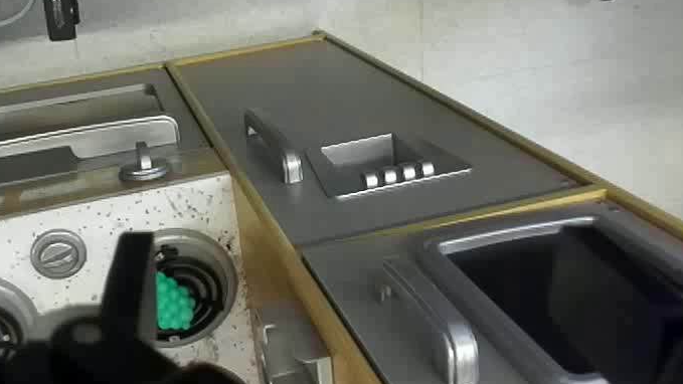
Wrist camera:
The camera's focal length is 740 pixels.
How much is the distance from the grapes @ x=173, y=302 to the spot at x=178, y=43 (inches)? Roughly is fine. Digits only. 25
If you measured from the camera, would the spot at x=671, y=193 or the grapes @ x=173, y=302 be closer? grapes @ x=173, y=302
What depth would a depth sensor at the camera report for the spot at x=178, y=43 (inches)? Roughly is fine. Digits only. 48
